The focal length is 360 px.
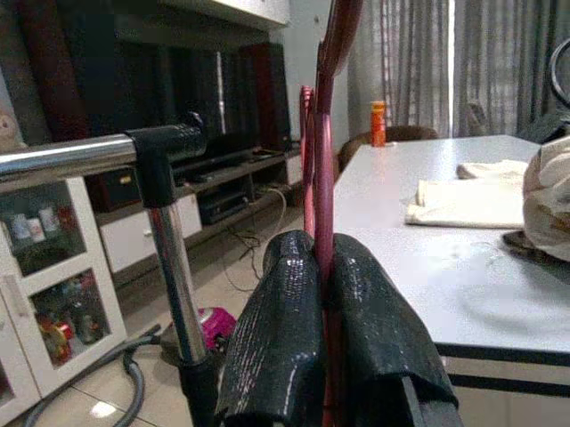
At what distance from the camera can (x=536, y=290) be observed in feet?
1.325

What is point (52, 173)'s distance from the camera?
19.6 cm

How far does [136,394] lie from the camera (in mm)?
1118

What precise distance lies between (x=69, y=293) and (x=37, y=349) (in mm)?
182

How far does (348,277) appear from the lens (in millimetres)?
71

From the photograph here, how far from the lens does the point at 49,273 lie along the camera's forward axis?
3.608 feet

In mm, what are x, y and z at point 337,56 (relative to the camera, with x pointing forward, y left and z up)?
(75, -10, 33)

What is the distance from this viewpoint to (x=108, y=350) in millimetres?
1288

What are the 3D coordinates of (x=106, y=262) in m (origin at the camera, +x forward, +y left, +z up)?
(1.259, 0.639, -0.178)

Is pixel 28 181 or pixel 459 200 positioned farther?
pixel 459 200

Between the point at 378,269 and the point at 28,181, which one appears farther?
the point at 28,181

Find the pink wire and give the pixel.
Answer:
(322, 177)

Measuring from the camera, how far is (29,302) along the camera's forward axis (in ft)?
3.463

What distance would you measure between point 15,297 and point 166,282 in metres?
1.011

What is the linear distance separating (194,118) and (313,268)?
0.211 m

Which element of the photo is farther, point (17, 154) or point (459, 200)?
point (459, 200)

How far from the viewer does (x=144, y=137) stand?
0.748ft

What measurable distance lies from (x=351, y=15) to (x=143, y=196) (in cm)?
20.7
